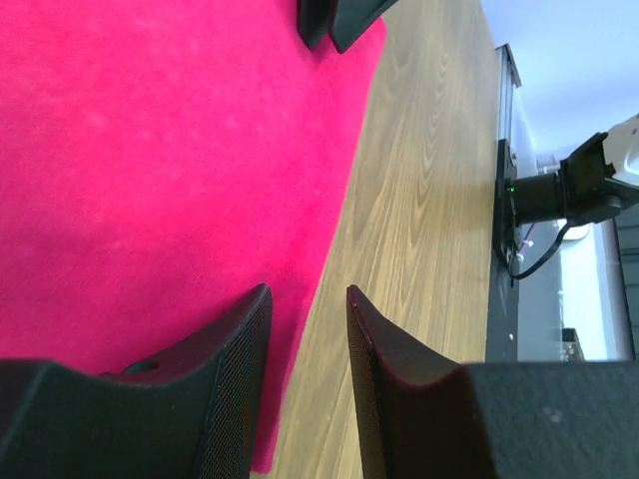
(1) By what amount is the point at (617, 104) deeper than the point at (424, 65)?
[1] 24 cm
[2] 37 cm
[3] 92 cm
[4] 59 cm
Solution: 2
(2) By what amount is the point at (359, 247) deeper than the point at (80, 196)?
[1] 12 cm
[2] 26 cm
Solution: 1
(3) By what amount is the point at (360, 280) deeper than the point at (175, 222)?
[1] 10 cm
[2] 34 cm
[3] 18 cm
[4] 5 cm
Solution: 1
